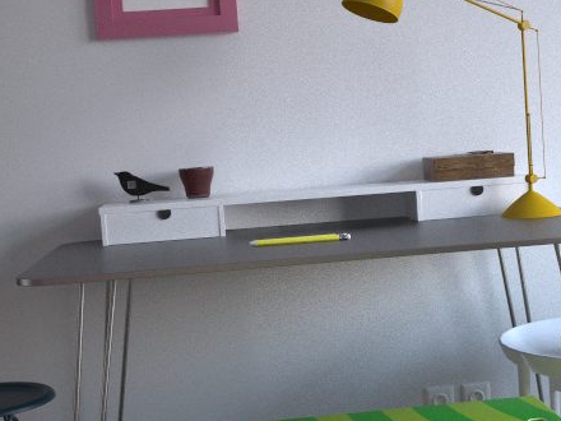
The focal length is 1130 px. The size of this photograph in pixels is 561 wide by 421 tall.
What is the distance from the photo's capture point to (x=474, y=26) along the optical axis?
3091 millimetres

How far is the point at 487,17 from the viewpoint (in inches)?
122

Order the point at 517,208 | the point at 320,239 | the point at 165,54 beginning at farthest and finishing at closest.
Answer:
the point at 165,54 → the point at 517,208 → the point at 320,239

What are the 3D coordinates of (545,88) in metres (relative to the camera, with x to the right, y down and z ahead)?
(0.74, -0.34, 3.11)

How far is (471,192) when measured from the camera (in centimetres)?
292

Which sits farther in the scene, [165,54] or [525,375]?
[165,54]

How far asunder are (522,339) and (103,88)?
1.29 meters

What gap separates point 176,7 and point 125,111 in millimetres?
310

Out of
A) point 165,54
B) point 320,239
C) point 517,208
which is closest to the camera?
point 320,239

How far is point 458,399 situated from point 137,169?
110 centimetres

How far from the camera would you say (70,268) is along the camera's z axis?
2.40 metres

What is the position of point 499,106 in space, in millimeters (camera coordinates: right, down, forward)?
(607, -288, 3110)

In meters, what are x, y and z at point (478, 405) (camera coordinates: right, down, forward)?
(0.41, 0.40, 2.31)

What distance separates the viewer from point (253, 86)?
121 inches

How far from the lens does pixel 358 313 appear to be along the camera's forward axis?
312cm

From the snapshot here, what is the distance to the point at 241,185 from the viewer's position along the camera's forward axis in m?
3.08

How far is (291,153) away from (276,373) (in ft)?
1.99

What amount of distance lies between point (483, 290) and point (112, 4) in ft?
4.19

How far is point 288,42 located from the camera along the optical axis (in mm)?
3065

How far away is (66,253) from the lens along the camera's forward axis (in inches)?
108

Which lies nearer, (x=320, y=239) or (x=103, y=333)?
(x=320, y=239)

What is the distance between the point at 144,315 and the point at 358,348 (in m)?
0.60

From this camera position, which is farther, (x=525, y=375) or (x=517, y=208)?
(x=517, y=208)
